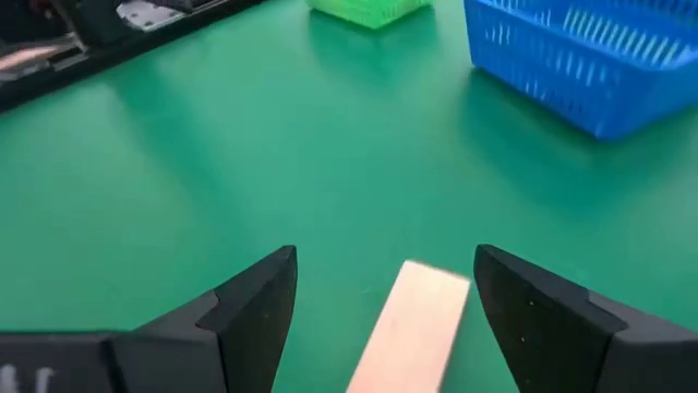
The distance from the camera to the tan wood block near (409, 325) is 13.8cm.
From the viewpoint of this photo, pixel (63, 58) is 37.7cm away.
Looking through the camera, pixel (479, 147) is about 21.8cm away.
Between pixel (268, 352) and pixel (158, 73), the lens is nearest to pixel (268, 352).
